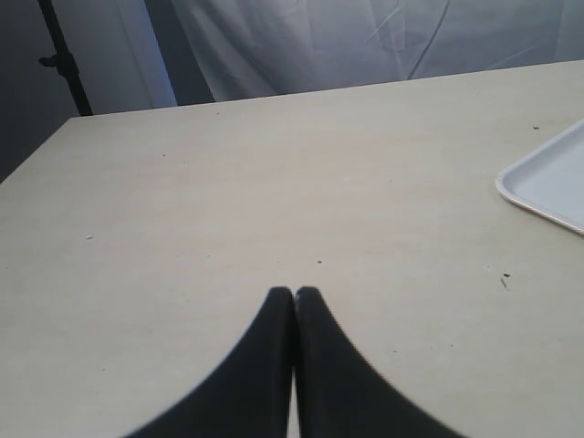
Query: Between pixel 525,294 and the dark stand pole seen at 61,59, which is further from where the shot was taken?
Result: The dark stand pole seen at 61,59.
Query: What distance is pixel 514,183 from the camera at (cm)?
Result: About 41.4 centimeters.
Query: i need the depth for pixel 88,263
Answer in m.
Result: About 0.413 meters.
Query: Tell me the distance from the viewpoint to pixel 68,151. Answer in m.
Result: About 0.623 meters.
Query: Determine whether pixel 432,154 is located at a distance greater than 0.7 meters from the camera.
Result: No.
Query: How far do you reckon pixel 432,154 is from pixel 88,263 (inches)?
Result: About 14.1 inches.
